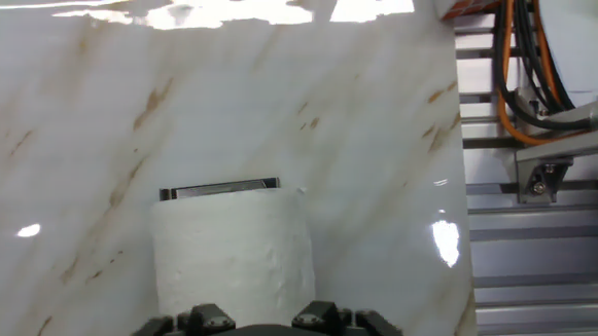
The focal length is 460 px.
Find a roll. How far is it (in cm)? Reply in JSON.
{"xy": [233, 245], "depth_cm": 29.2}
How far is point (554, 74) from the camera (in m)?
0.393
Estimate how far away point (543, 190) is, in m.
0.393
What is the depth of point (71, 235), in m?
0.407
